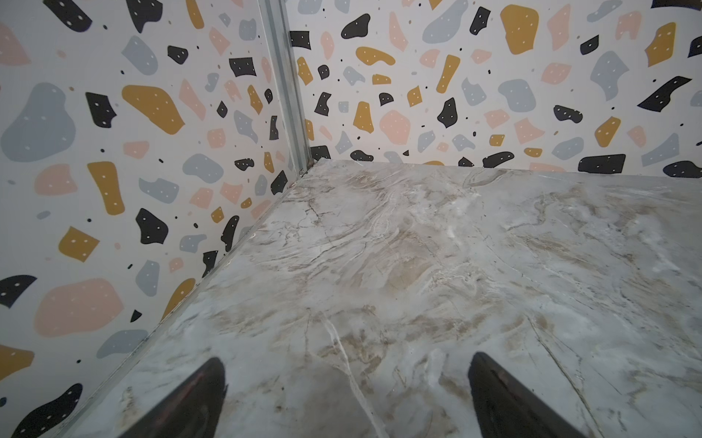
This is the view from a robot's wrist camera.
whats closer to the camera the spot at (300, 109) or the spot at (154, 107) the spot at (154, 107)
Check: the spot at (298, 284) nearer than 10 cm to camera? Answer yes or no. no
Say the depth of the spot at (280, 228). ~35.3 cm
